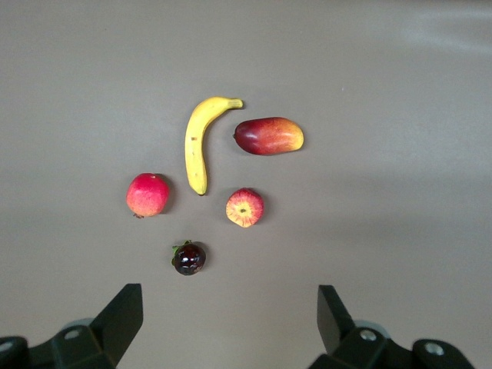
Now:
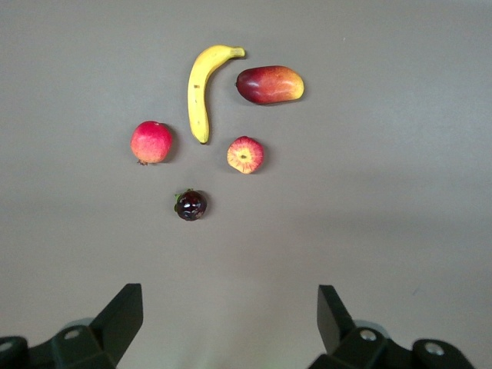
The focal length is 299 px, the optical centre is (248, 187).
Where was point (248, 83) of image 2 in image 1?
[247, 135]
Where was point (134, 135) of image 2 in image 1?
[130, 190]
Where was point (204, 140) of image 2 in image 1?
[202, 191]
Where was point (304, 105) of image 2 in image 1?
[304, 155]
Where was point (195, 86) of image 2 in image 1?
[192, 138]
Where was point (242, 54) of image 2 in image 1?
[240, 105]
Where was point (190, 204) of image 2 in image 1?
[188, 259]
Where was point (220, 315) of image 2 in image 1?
out of view
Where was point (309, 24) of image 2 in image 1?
[307, 75]
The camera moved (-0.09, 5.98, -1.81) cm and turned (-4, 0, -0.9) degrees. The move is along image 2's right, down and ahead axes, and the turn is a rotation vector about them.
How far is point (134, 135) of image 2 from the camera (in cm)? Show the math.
Match in image 1: (130, 190)
Lens distortion: small
Corrected for the turn = (130, 190) rotated by (4, 0, 0.9) degrees = (130, 167)
Disparity in y = 167 - 135 = 32 px
Pixels from centre = 167 - 187 = -20 px
Depth = (focal length * move down - pixels from centre * move ahead) / disparity = (299 * 5.98 - (-20) * (-1.81)) / 32 = (1788.02 - 36.2) / 32 = 1751.82 / 32 = 54.7 cm
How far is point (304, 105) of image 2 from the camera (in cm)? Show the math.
Match in image 1: (304, 155)
Lens distortion: small
Corrected for the turn = (304, 155) rotated by (4, 0, 0.9) degrees = (305, 135)
Disparity in y = 135 - 105 = 30 px
Pixels from centre = 135 - 187 = -52 px
Depth = (focal length * move down - pixels from centre * move ahead) / disparity = (299 * 5.98 - (-52) * (-1.81)) / 30 = (1788.02 - 94.12) / 30 = 1693.9 / 30 = 56.5 cm
